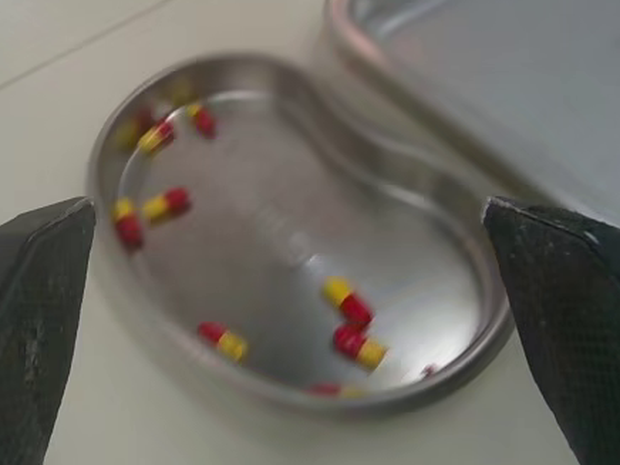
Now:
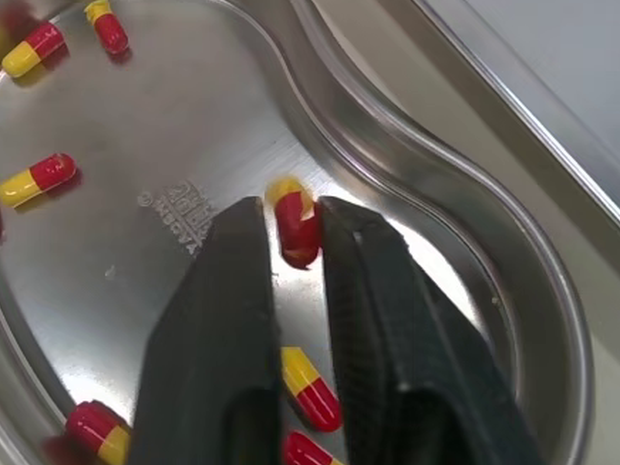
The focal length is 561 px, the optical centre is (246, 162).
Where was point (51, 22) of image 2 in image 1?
[166, 119]
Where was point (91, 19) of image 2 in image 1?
[190, 115]
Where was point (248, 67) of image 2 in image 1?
[293, 130]
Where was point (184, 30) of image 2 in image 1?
[250, 115]
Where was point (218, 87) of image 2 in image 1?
[275, 143]
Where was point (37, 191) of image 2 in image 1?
[167, 208]
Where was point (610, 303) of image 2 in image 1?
hidden
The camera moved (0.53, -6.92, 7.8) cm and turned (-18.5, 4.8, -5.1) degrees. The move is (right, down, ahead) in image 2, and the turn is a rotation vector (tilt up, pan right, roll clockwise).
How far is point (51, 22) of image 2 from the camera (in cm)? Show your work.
In image 1: (166, 119)
Lens distortion: small
Corrected for the turn = (166, 119) rotated by (18.5, -4.8, 5.1) degrees = (121, -87)
Disparity in y = -87 − 22 = -109 px
Pixels from centre = -87 − 162 = -249 px
Depth = (focal length × move down − pixels from centre × move ahead) ÷ disparity = (561 × (-6.92) − (-249) × 7.8) ÷ (-109) = (-3882.12 − (-1942.2)) ÷ (-109) = -1939.92 ÷ (-109) = 17.8 cm
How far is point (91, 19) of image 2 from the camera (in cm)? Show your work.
In image 1: (190, 115)
Lens distortion: small
Corrected for the turn = (190, 115) rotated by (18.5, -4.8, 5.1) degrees = (148, -89)
Disparity in y = -89 − 19 = -108 px
Pixels from centre = -89 − 162 = -251 px
Depth = (focal length × move down − pixels from centre × move ahead) ÷ disparity = (561 × (-6.92) − (-251) × 7.8) ÷ (-108) = (-3882.12 − (-1957.8)) ÷ (-108) = -1924.32 ÷ (-108) = 17.8 cm
